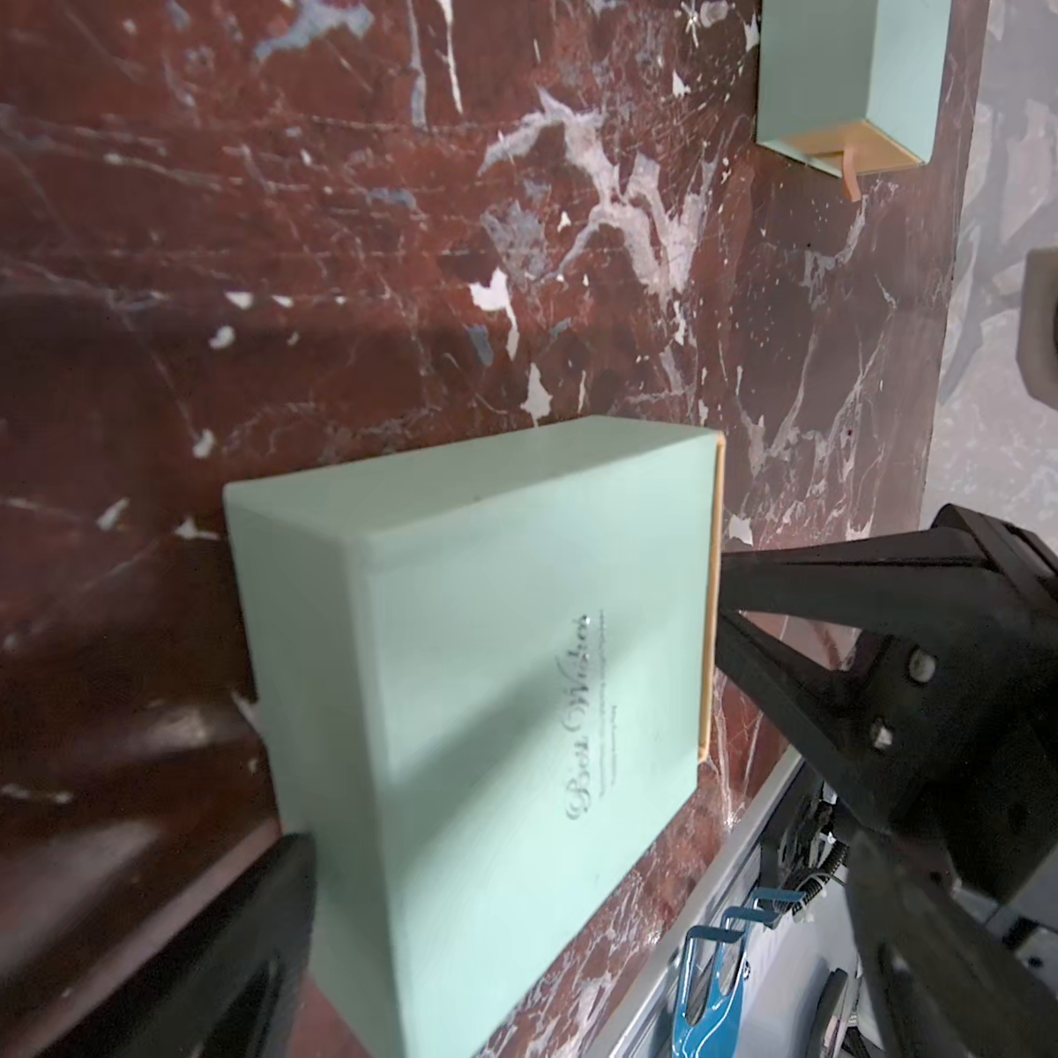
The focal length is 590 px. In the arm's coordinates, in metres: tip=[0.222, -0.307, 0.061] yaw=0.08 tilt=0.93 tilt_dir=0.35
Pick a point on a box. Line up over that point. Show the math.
Box: at (515, 715)
Spot straight below the gripper: (525, 828)
Offset right in the image ≈ -0.002 m
Offset up in the image ≈ 0.021 m
Image right, in the arm's axes = (cos(yaw), sin(yaw)) = (cos(0.08), sin(0.08)) = (0.997, 0.080)
Image up, in the arm's axes = (-sin(yaw), cos(yaw)) = (-0.080, 0.997)
Move = offset right × image right + offset up × image up = -0.002 × (0.997, 0.080) + 0.021 × (-0.080, 0.997) = (-0.004, 0.021) m
New position = tip + move = (0.222, -0.307) + (-0.004, 0.021) = (0.218, -0.286) m
Length of the move = √((-0.004)² + 0.021²) = 0.021 m
Already lined up (within 0.02 m)? 0.021 ≥ 0.02, so no
